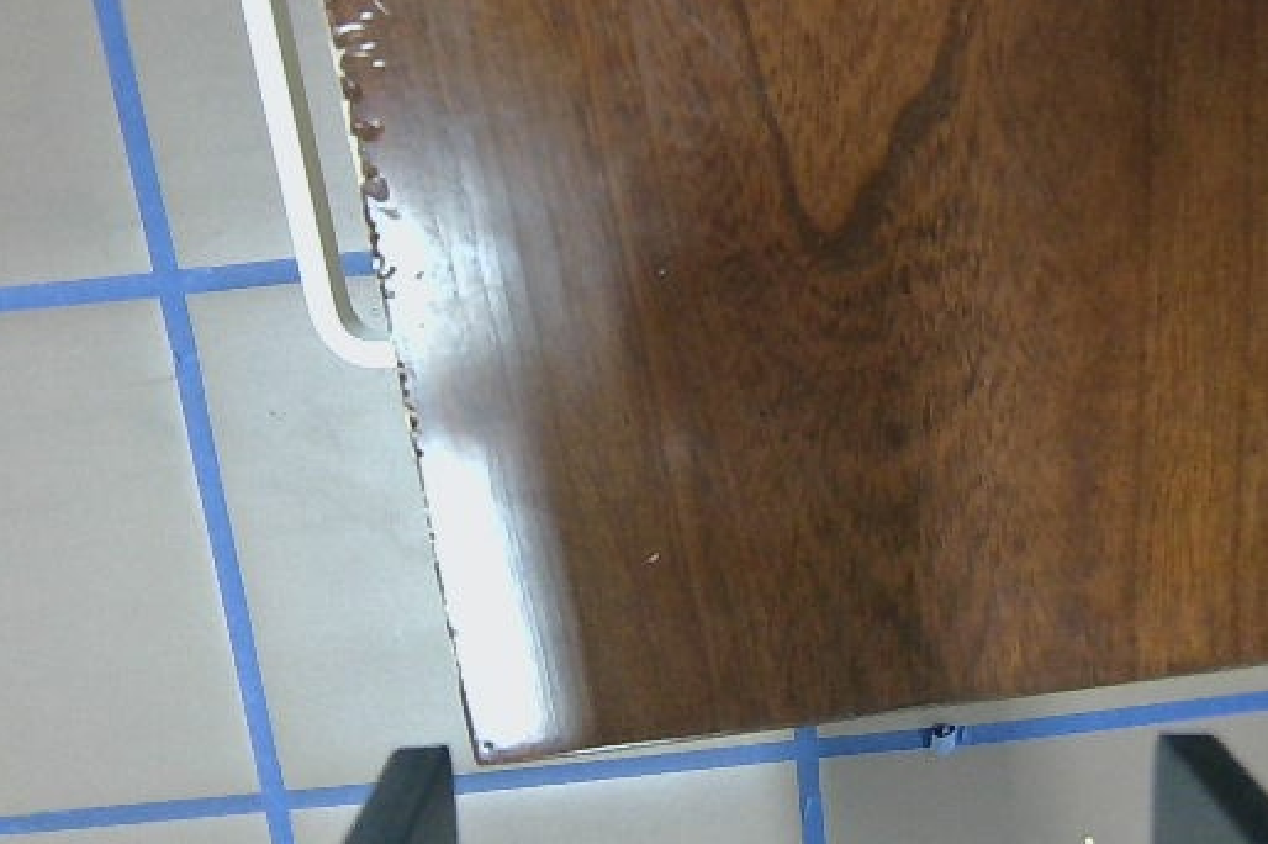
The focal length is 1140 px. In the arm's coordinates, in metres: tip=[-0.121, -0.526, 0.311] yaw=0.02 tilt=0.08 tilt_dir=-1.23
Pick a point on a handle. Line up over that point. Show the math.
Handle: at (351, 339)
Spot straight below the gripper: (752, 518)
Error right in the image: about -0.104 m
Error up in the image: about 0.036 m
Image right, in the arm's axes = (cos(yaw), sin(yaw)) = (cos(0.02), sin(0.02)) = (1.000, 0.020)
Image up, in the arm's axes = (-sin(yaw), cos(yaw)) = (-0.020, 1.000)
Move = error right * image right + error up * image up = -0.104 * (1.000, 0.020) + 0.036 * (-0.020, 1.000) = (-0.105, 0.034) m
New position = tip + move = (-0.121, -0.526) + (-0.105, 0.034) = (-0.226, -0.492) m
Length of the move = sqrt((-0.105)^2 + 0.034^2) = 0.110 m
Lined up before moving (within 0.02 m)? 0.110 >= 0.02, so no
